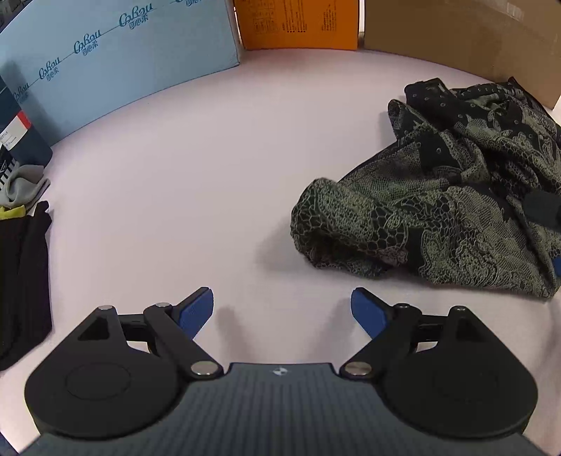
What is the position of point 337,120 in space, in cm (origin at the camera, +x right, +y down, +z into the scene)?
(5.6, -11.2, 23.9)

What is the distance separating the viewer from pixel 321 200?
0.525 ft

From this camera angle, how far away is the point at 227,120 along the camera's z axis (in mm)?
260

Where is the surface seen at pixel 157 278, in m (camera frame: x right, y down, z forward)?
(-0.088, 0.032, 0.174)

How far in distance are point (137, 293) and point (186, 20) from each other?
1.053 ft

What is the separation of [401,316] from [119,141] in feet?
1.160

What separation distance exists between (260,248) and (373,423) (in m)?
0.143

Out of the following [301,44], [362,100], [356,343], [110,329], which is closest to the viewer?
[110,329]

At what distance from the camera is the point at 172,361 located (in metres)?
0.064

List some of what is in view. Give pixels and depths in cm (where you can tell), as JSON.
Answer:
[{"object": "brown cardboard box", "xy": [473, 42]}, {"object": "orange box", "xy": [298, 25], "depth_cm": 30.9}, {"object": "grey cloth", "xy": [25, 184]}, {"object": "light blue box", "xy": [116, 70], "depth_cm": 26.7}]

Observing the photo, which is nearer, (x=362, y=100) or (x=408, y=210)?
(x=408, y=210)

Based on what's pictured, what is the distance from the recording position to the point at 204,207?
0.201 meters

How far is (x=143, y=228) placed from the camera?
0.199 meters

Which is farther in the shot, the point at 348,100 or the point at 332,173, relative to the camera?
the point at 348,100

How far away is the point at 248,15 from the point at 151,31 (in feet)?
0.507

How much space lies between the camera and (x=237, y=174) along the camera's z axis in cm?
21.6

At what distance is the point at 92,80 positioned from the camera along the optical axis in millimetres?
264

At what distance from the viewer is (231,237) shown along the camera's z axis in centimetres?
18.5
